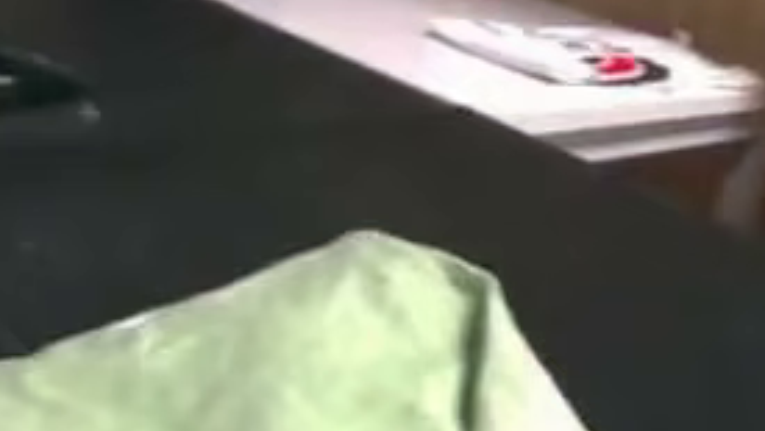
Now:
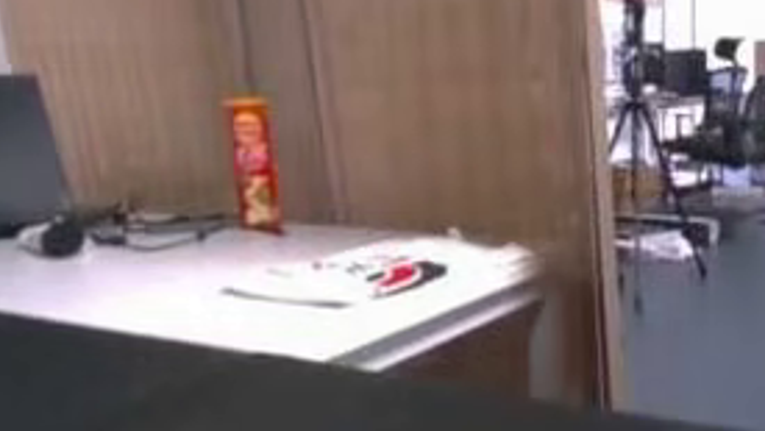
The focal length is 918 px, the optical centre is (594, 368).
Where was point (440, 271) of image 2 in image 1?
[662, 74]
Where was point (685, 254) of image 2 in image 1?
out of view
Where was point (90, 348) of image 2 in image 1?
[282, 53]
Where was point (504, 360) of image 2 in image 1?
[694, 196]
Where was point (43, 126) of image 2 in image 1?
out of view
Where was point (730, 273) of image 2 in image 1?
out of view
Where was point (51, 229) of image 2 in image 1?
out of view
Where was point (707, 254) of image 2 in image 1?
out of view
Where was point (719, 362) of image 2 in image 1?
out of view
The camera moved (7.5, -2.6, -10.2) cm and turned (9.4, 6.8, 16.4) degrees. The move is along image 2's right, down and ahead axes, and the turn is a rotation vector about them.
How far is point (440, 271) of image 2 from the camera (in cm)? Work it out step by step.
Same point in image 1: (662, 74)
Lens distortion: small
With the camera's turn undone = (662, 74) rotated by (-9.4, -6.8, -16.4) degrees = (492, 239)
Disparity in x = 492 - 440 = 52 px
Pixels from centre = 492 - 594 = -102 px
Depth = (focal length × move right - pixels from centre × move ahead) / disparity = (918 × 7.5 - (-102) × (-10.2)) / 52 = (6885 - 1040.4) / 52 = 5844.6 / 52 = 112.4 cm
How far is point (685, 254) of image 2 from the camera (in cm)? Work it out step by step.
Same point in image 1: out of view, so can't triangulate
Depth ≈ 499.4 cm
